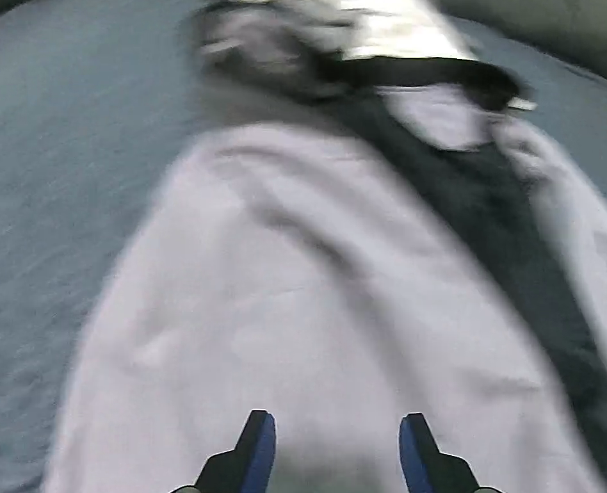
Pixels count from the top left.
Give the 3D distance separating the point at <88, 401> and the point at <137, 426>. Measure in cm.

About 3.5 centimeters

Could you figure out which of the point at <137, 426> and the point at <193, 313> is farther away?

The point at <193, 313>

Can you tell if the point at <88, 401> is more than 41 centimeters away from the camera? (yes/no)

No

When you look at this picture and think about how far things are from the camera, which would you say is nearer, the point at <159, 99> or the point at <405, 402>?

The point at <405, 402>

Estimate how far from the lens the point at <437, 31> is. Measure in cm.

About 54.1 centimeters

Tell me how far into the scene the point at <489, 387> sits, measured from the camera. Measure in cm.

About 19.4 centimeters

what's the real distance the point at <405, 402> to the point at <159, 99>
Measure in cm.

About 35.5 centimeters

